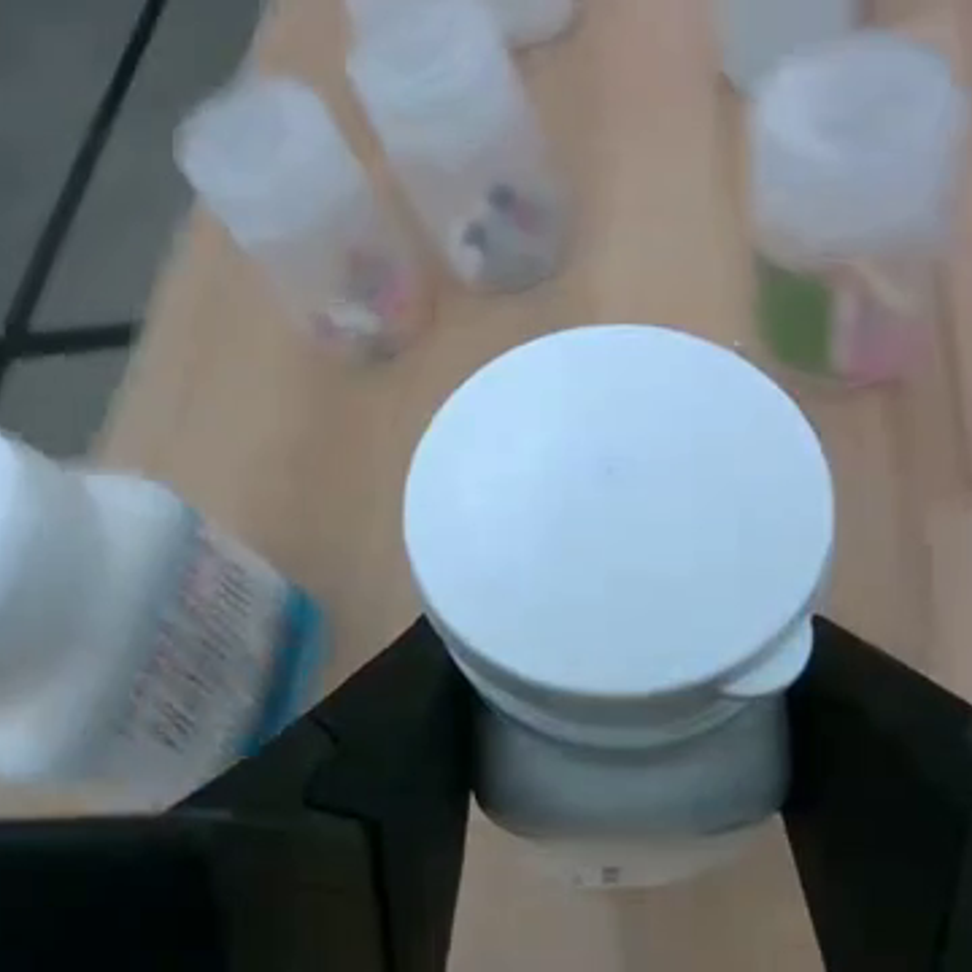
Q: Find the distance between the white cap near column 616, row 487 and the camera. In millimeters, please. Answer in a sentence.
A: In this image, the depth of the white cap near column 616, row 487 is roughly 76 mm.
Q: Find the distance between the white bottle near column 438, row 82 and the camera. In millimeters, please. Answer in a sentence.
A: In this image, the depth of the white bottle near column 438, row 82 is roughly 180 mm.
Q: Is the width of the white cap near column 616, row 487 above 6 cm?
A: no
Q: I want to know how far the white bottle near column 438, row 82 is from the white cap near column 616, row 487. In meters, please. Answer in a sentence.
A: The white cap near column 616, row 487 lies at a distance from the white bottle near column 438, row 82 of about 0.137 m.
